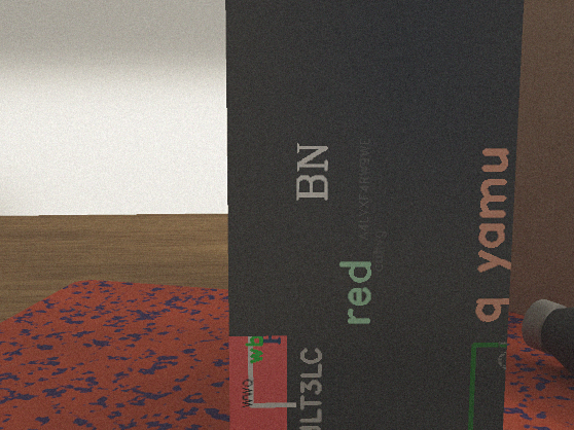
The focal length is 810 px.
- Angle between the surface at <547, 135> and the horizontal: 90 deg
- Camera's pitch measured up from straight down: 78 deg
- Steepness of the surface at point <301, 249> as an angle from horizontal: 90 deg
